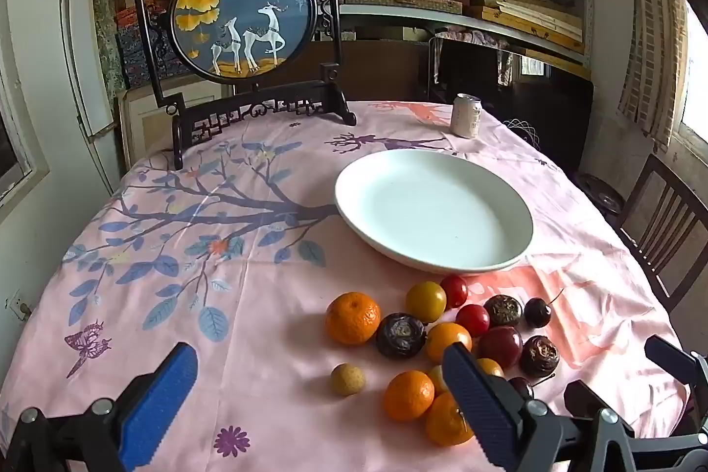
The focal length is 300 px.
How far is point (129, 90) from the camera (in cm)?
112.0
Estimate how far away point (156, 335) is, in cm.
25.1
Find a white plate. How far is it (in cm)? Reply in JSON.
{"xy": [433, 211], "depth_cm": 35.9}
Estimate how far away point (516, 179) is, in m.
0.43
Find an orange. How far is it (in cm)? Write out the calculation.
Location: (352, 315)
Edge pixels: (340, 342), (364, 294)
Size in pixels = √((364 - 340)² + (342 - 294)²) = 54 px
Actual size ≈ 4.3 cm
Distance from the camera = focal length × actual size / size in pixels = 300 × 4.3 / 54 = 23.9 cm
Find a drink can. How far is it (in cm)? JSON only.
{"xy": [466, 114], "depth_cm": 52.0}
